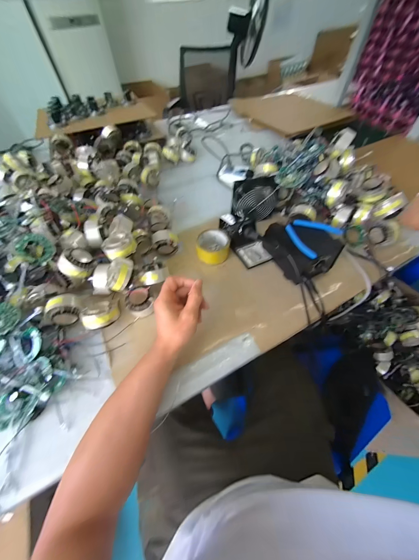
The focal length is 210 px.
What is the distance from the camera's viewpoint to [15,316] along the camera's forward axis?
0.409m

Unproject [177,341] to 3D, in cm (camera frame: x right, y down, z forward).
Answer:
(-5.1, 9.8, 34.0)

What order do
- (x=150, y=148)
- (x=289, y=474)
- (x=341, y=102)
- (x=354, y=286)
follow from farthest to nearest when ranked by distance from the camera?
(x=341, y=102), (x=150, y=148), (x=354, y=286), (x=289, y=474)

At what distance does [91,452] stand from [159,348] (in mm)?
156

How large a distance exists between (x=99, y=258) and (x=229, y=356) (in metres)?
0.376

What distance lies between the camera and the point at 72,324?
17.71 inches

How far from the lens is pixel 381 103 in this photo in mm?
1060

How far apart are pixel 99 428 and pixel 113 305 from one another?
0.213 metres

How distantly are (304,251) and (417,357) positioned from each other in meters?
0.728

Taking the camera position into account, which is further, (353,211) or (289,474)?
(353,211)

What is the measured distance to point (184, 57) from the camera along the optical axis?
1.634 meters

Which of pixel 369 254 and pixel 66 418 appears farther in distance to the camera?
pixel 369 254

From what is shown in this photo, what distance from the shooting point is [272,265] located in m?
0.551

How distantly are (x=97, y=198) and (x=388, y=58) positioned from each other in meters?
1.986

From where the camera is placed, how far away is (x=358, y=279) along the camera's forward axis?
20.70 inches

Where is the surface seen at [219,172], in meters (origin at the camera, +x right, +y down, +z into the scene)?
(0.039, -0.404, 0.795)

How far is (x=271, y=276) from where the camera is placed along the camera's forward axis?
555mm

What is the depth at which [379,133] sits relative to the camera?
1.095 m

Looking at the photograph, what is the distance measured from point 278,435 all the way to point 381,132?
1.459 metres

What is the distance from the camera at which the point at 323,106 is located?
112.4 cm

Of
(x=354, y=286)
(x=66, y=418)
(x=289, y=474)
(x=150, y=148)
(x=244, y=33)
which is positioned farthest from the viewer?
(x=244, y=33)

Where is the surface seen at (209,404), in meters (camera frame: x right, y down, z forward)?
(-0.001, 0.521, 0.884)

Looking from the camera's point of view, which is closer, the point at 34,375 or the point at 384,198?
the point at 34,375
